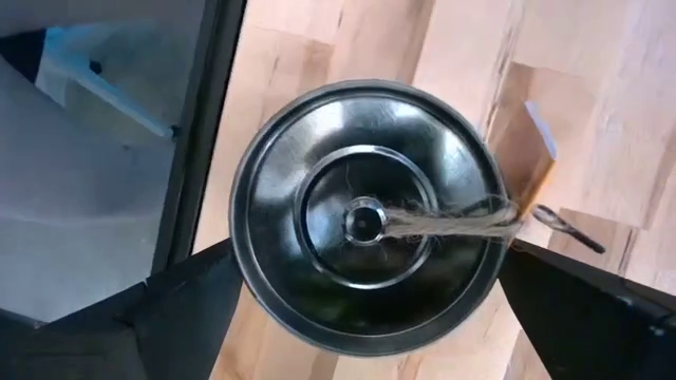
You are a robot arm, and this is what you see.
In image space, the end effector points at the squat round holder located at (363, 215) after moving up.
